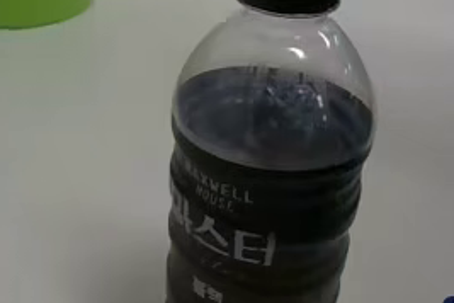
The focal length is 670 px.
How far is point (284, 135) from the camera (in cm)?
20.1
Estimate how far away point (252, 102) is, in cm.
20.2
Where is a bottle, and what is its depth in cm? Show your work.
Location: (274, 128)
Opposite edges: (172, 156), (363, 162)
Apparent size = sqrt((363 - 172)^2 + (162 - 156)^2) = 191 px
Physical size ≈ 6.3 cm
Distance from the camera = focal length * physical size / apparent size = 670 * 6.3 / 191 = 22.1 cm
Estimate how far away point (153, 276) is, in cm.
32.5
